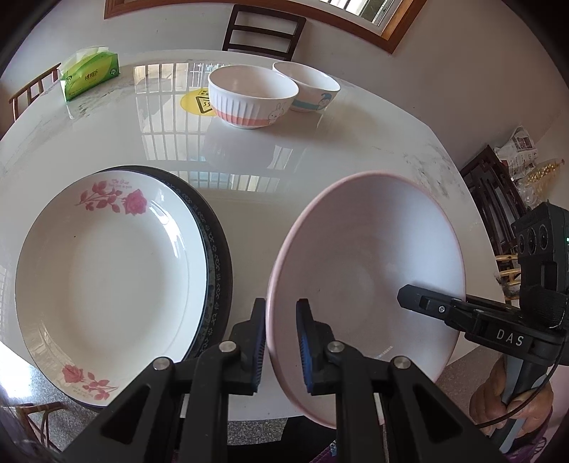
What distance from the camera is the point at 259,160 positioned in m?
0.235

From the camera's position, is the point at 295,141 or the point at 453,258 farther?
the point at 295,141

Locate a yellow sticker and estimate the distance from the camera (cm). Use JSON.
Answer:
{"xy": [195, 101], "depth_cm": 25.8}

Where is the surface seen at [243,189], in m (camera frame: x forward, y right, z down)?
(0.211, -0.037, -0.056)

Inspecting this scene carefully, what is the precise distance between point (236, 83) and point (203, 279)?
27.7cm

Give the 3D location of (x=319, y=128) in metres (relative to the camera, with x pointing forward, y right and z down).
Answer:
(0.303, 0.061, -0.183)

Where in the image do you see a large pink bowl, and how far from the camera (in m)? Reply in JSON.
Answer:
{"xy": [366, 267], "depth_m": 0.161}

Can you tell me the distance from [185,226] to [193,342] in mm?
76

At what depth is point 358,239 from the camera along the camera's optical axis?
15.1 cm

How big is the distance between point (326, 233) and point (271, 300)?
6.5cm

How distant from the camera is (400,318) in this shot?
159 millimetres

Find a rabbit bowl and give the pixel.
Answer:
(248, 95)

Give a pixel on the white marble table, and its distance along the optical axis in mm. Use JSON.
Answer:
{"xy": [320, 150], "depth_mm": 277}

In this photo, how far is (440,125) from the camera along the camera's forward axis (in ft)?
3.740

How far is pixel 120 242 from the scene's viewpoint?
0.453 feet

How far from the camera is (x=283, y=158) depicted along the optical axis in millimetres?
247

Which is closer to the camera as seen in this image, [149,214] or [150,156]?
[149,214]

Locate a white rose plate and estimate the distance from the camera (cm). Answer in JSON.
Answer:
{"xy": [106, 285], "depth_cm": 12.4}

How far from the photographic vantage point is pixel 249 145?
0.794 ft

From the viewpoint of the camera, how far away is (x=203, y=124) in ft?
0.785

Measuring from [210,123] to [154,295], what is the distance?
22.3 cm

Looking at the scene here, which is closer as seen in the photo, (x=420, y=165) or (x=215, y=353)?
(x=215, y=353)

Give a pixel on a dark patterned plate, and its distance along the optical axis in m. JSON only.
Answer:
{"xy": [218, 249], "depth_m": 0.144}
